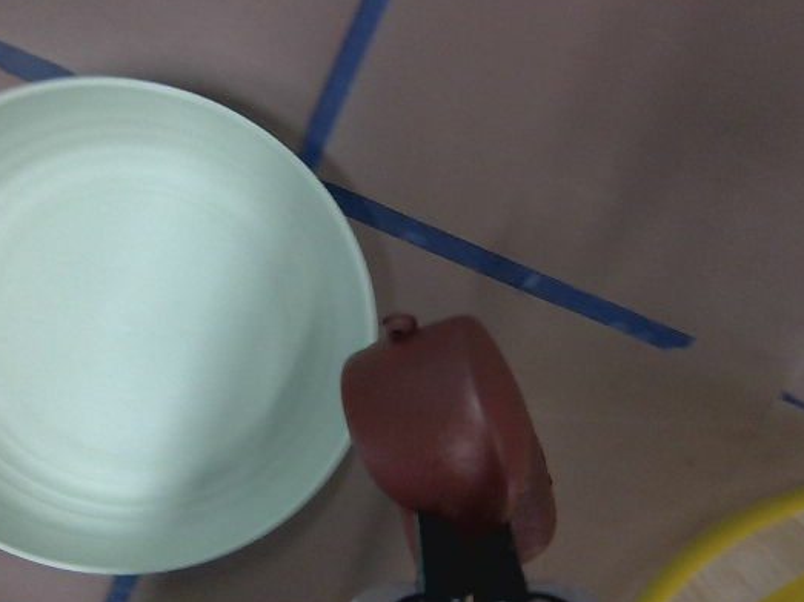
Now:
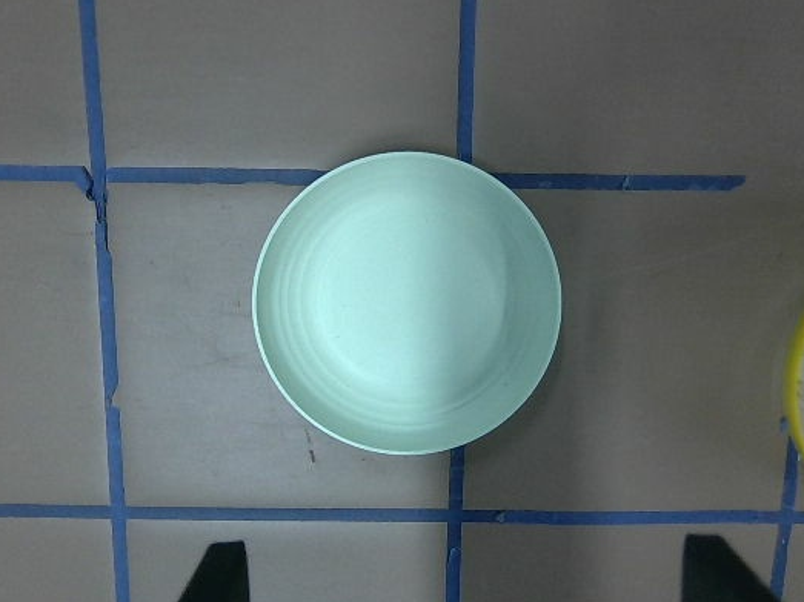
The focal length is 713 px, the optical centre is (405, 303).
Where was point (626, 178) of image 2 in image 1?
[531, 276]
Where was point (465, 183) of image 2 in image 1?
[282, 185]
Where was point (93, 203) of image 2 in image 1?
out of view
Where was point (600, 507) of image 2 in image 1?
out of view
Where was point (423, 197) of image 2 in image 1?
[217, 180]
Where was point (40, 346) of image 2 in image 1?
out of view
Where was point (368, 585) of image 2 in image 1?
out of view
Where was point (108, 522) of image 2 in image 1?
out of view
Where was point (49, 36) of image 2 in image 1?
out of view
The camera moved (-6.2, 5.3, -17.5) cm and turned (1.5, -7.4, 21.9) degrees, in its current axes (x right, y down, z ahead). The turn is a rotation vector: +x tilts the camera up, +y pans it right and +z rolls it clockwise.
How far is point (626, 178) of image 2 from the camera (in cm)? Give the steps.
Same point in image 1: (531, 276)
Lens distortion: small
Without the rotation = (531, 276) rotated by (-1.5, 7.4, -21.9) degrees = (610, 230)
Shift in y = 230 - 178 = 52 px
Pixels from centre = 230 - 303 = -73 px
Depth = (focal length × move down - pixels from centre × move ahead) / shift = (713 × 5.3 - (-73) × (-17.5)) / 52 = (3778.9 - 1277.5) / 52 = 2501.4 / 52 = 48.1 cm
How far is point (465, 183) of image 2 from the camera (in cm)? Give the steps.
Same point in image 1: (282, 185)
Lens distortion: small
Without the rotation = (282, 185) rotated by (-1.5, 7.4, -21.9) degrees = (343, 242)
Shift in x = 343 - 465 = -122 px
Pixels from centre = 343 - 405 = -62 px
Depth = (focal length × move right - pixels from centre × move ahead) / shift = (713 × (-6.2) - (-62) × (-17.5)) / (-122) = (-4420.6 - 1085) / (-122) = -5505.6 / (-122) = 45.1 cm
